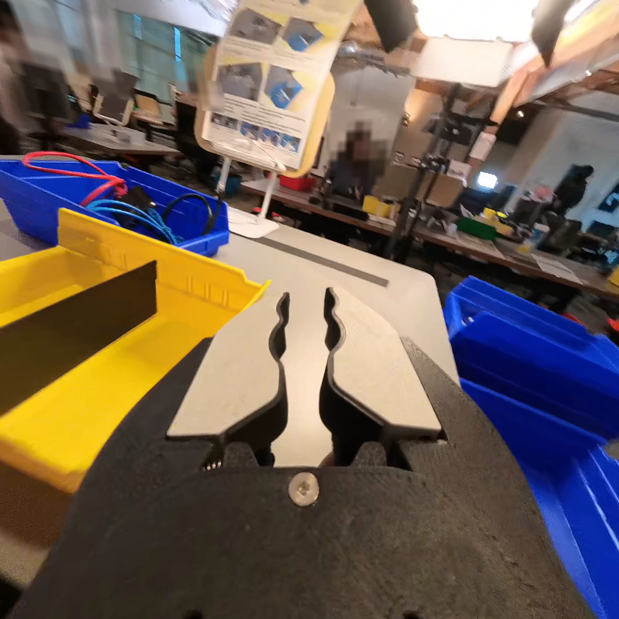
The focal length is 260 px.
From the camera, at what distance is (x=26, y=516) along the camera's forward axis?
170mm

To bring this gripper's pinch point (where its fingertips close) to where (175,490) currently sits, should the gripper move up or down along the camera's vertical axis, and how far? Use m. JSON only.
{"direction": "down", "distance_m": 0.043}

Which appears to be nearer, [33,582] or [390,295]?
[33,582]

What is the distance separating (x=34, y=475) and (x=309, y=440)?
8.23 inches

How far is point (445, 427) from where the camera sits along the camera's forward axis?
65mm

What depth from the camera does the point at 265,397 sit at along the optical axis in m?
0.072

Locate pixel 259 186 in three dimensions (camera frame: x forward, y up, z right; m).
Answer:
(1.942, 0.922, -0.375)

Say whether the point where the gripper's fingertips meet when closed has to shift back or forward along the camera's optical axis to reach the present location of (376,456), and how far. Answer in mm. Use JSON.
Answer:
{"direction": "back", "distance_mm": 86}

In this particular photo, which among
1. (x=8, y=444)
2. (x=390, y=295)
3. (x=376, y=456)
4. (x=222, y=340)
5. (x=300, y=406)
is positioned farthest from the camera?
(x=390, y=295)

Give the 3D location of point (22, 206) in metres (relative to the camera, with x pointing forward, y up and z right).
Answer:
(0.393, 0.157, -0.435)

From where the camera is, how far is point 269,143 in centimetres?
64.1

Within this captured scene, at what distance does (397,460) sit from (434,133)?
0.778 m

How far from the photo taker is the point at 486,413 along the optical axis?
0.423 meters

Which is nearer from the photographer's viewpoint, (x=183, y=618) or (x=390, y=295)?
(x=183, y=618)

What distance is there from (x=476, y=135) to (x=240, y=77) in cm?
559.9

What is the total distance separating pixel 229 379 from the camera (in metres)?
0.078

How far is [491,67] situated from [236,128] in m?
0.556

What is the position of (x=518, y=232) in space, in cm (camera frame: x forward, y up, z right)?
(187.0, 55.1, 150.3)

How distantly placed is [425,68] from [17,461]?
840 mm

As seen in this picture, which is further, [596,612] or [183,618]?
[596,612]

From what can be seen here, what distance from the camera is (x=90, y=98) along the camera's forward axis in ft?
8.313

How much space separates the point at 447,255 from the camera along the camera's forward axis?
1766 mm

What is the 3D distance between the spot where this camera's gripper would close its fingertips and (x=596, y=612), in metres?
0.504

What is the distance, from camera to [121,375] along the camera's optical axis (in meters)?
0.256

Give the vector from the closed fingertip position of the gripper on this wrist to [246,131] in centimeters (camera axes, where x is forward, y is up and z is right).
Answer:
(50.5, 43.7, -15.7)

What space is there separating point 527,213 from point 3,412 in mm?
4127

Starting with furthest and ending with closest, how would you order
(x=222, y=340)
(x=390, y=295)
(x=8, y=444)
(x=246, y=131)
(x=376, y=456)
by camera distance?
(x=246, y=131)
(x=390, y=295)
(x=8, y=444)
(x=222, y=340)
(x=376, y=456)
